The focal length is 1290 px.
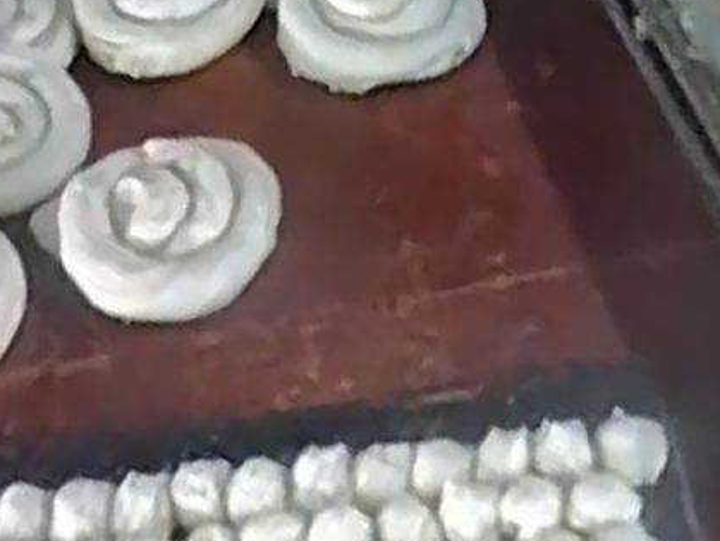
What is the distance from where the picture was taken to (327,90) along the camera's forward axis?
27.66 inches

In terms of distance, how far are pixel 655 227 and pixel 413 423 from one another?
0.516 ft

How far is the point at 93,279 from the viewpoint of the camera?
613 mm

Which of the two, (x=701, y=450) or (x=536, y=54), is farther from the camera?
(x=536, y=54)

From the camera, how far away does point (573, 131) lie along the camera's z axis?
0.674 meters

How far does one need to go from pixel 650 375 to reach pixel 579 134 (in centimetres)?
15.4

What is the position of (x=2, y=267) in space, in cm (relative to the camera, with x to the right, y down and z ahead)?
(-17.6, -0.2, 63.4)

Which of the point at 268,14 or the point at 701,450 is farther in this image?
the point at 268,14

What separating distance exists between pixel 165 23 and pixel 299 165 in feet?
0.384

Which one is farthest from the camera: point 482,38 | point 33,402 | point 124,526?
point 482,38

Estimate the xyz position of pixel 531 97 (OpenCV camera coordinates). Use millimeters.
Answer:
(93, -94, 694)

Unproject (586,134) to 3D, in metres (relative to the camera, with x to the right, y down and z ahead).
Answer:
(0.119, -0.071, 0.671)

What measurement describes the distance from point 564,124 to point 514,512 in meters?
0.241

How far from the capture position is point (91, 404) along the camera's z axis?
23.52 inches

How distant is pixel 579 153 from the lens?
66.4cm

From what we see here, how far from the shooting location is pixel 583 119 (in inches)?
26.72

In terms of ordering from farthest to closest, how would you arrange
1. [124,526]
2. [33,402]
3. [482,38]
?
1. [482,38]
2. [33,402]
3. [124,526]

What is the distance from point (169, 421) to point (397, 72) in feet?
0.753

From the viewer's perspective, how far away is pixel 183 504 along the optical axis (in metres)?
0.537

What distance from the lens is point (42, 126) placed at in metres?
0.688

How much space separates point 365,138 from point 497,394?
0.181 metres

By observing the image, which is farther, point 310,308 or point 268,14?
point 268,14

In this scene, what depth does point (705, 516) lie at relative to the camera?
20.76 inches
